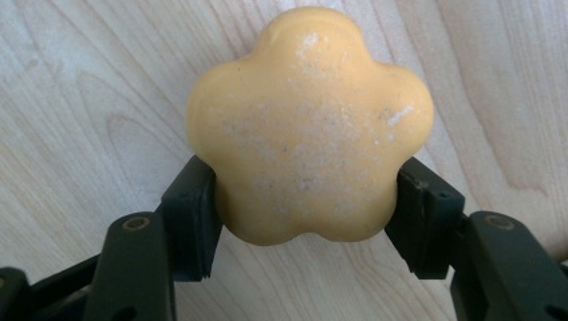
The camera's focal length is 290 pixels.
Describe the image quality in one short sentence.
The picture is fairly evenly lit but slightly soft and grainy.
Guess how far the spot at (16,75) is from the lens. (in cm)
9.0 cm
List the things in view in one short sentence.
A yellow-orange flower-shaped object, black gripper fingers and a light wood-grain surface are in view.
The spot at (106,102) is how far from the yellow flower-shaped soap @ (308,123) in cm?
7.0 cm
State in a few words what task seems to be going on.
Grasping or releasing a flower-shaped object
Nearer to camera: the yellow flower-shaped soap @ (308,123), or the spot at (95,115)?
the yellow flower-shaped soap @ (308,123)
